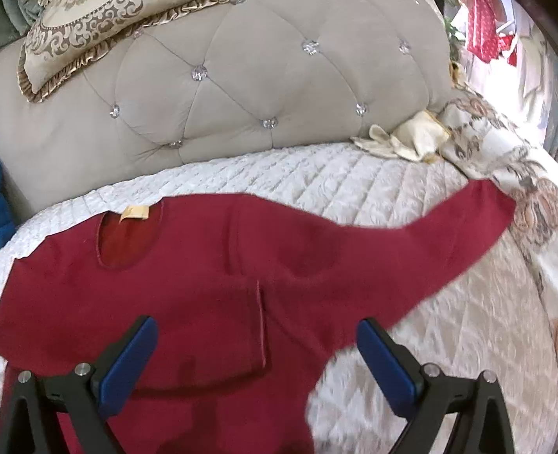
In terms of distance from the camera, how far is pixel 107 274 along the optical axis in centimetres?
20.5

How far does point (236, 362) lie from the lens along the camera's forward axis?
0.131 metres

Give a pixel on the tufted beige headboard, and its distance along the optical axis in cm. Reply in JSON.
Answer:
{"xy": [246, 91], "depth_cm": 30.1}

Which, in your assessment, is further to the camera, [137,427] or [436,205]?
[436,205]

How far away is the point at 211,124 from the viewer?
328 mm

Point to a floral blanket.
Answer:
[520, 185]

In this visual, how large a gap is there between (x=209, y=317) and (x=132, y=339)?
88 mm

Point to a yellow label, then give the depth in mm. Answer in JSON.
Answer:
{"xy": [134, 212], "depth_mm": 259}

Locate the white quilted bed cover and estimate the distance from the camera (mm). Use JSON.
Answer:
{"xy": [403, 201], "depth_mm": 250}

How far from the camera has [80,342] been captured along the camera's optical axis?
0.145 metres

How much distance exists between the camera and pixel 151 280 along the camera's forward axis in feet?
0.639

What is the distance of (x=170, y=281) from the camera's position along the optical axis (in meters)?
0.191

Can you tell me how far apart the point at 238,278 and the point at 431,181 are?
0.947 ft

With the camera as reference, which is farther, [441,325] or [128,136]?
[128,136]

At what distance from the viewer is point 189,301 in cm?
17.3

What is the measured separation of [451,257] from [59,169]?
25.52 inches

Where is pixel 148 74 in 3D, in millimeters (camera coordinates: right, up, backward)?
(-186, 236, -268)

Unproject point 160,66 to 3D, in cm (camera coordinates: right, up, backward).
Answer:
(-16.5, 24.3, -26.3)

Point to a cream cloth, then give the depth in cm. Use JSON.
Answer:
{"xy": [403, 138], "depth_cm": 34.5}

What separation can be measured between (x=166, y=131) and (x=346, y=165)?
272 mm

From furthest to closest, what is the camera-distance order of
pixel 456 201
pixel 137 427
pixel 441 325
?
pixel 456 201
pixel 441 325
pixel 137 427

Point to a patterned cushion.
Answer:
(109, 20)

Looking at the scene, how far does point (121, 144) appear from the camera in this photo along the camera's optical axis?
327 millimetres
